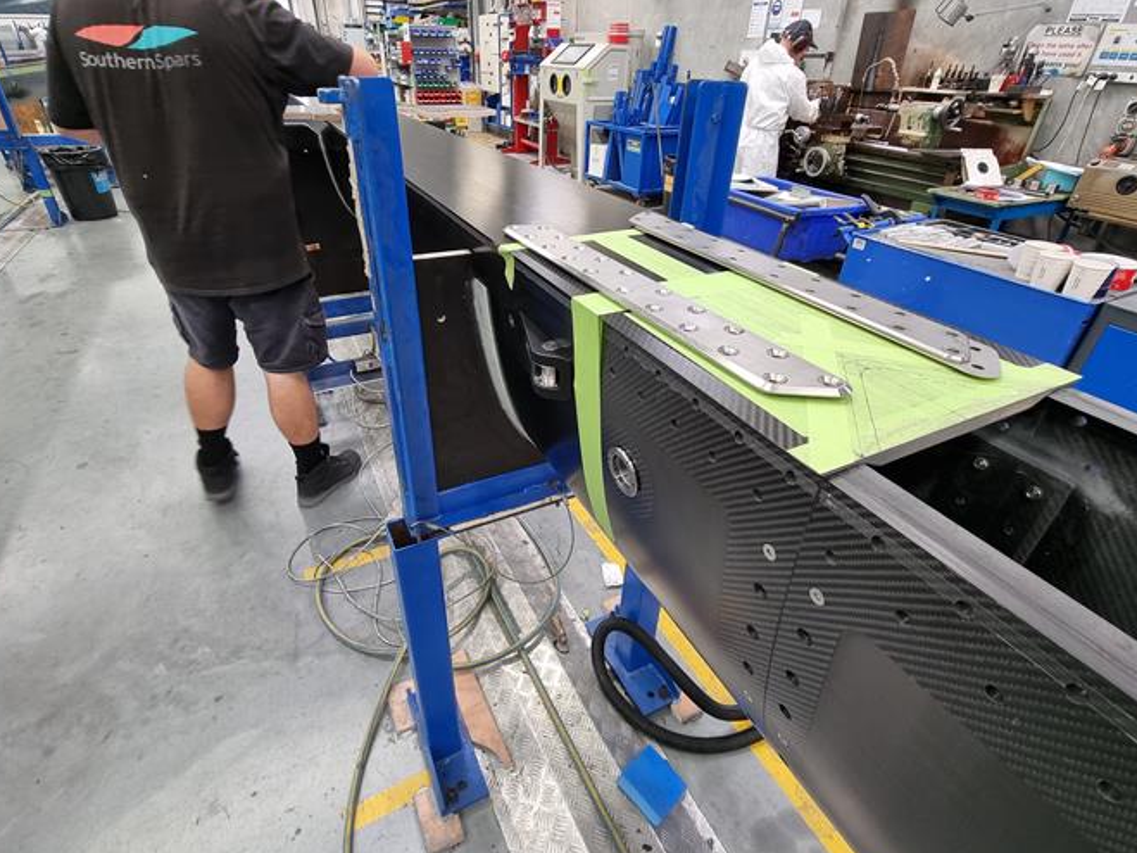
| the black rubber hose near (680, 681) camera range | 1.38 m |
